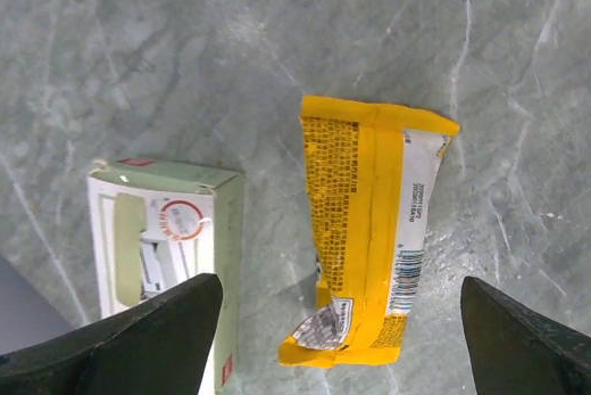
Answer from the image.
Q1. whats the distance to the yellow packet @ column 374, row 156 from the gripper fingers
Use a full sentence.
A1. Right now, the yellow packet @ column 374, row 156 is 5.8 cm from the gripper tips.

